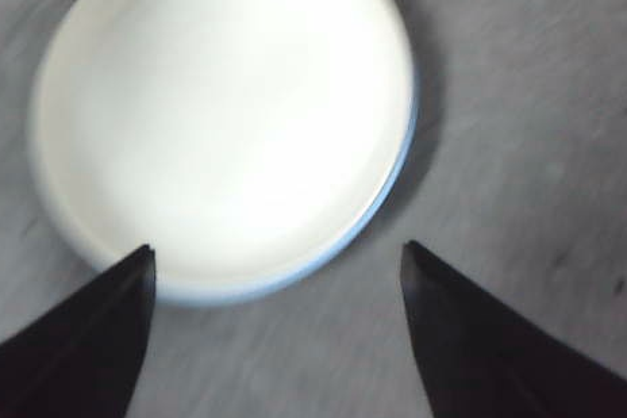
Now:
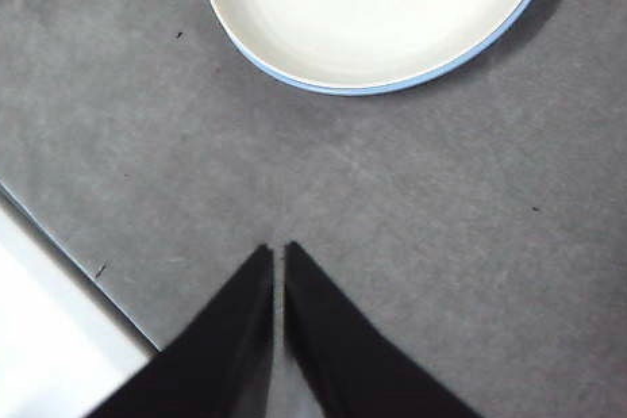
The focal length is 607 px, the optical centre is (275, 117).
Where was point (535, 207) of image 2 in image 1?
hidden
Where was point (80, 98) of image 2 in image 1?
out of view
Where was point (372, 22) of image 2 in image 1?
[236, 197]
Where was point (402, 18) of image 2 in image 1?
[266, 190]
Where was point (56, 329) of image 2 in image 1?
out of view
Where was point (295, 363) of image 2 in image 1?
on the gripper
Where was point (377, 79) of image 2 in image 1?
[247, 272]
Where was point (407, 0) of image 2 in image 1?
[270, 169]
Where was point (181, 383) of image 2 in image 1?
on the gripper
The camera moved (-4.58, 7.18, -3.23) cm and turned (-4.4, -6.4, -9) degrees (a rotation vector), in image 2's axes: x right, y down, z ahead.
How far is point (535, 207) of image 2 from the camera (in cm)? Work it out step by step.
In image 1: hidden, so can't triangulate
Estimated depth ≈ 29.6 cm
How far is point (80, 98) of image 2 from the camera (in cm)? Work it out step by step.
In image 1: out of view, so can't triangulate
Estimated depth ≈ 41.6 cm
